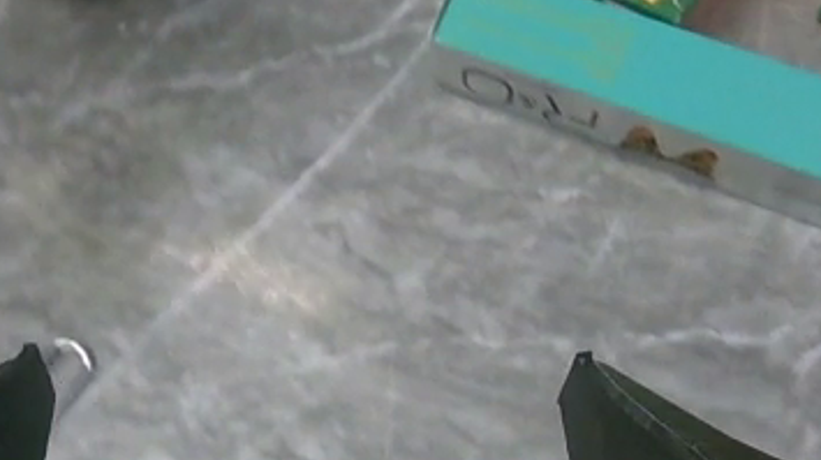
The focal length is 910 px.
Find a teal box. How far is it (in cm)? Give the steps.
Position in the image: (789, 139)
Edge pixels: (652, 157), (693, 34)
Apparent size = √((693 - 652)² + (157 - 34)²) = 130 px
Real size ≈ 5.2 cm
Depth = focal length · real size / apparent size = 910 · 5.2 / 130 = 36.4 cm
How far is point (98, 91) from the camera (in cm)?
44.9
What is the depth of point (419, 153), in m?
0.42
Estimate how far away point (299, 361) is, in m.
0.41
